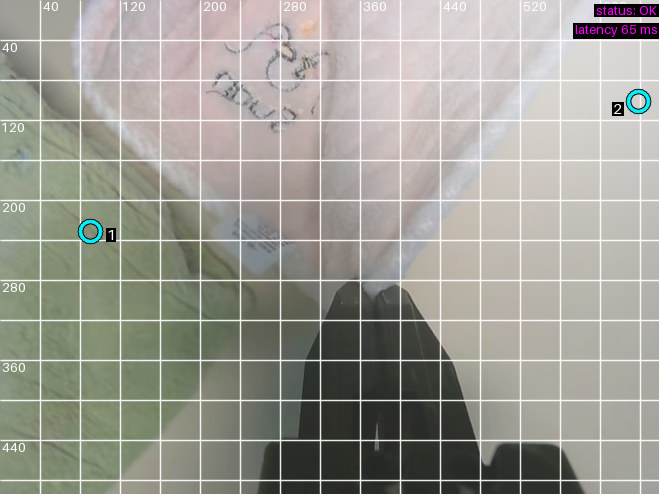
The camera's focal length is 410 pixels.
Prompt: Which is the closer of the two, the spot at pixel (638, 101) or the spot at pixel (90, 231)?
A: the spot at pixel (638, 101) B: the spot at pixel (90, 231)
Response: B

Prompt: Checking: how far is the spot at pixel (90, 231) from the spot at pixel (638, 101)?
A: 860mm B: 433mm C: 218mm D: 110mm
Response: C

